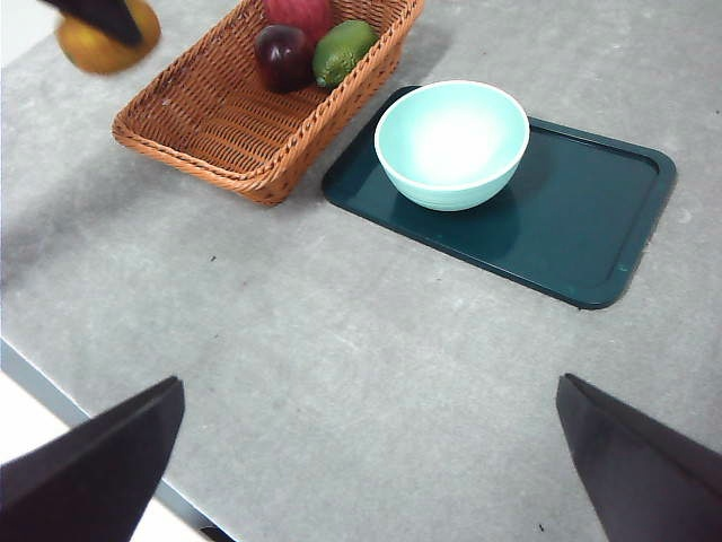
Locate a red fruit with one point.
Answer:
(300,12)

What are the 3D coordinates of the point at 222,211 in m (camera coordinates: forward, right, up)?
(0.469, -0.136, 0.053)

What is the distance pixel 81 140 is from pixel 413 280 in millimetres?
411

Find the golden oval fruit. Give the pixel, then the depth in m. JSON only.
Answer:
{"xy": [102, 38], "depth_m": 0.306}

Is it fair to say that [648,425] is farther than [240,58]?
No

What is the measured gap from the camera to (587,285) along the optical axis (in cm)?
37.0

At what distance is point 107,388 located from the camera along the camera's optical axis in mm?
388

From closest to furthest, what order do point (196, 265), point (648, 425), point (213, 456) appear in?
point (648, 425) → point (213, 456) → point (196, 265)

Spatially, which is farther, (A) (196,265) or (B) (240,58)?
(B) (240,58)

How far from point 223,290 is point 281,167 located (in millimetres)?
112

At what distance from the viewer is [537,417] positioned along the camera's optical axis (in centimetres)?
33.0

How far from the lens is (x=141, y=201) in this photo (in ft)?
1.618

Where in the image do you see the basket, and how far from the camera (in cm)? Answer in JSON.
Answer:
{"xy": [225, 124], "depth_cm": 52.0}

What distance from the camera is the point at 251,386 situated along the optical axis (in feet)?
1.217

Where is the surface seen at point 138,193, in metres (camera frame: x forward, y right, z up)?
(0.500, -0.227, 0.074)

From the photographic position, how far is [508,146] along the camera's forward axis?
414 millimetres

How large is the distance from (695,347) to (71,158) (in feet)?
1.954

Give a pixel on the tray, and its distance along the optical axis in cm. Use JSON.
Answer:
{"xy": [587, 215], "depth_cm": 40.3}

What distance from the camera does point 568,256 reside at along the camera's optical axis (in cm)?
38.5

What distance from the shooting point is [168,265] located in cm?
44.4

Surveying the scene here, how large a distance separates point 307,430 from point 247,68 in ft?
1.304

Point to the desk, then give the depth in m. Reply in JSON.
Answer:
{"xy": [339, 373], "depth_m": 0.366}

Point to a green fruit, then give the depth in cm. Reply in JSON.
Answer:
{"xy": [342, 51], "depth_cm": 48.3}
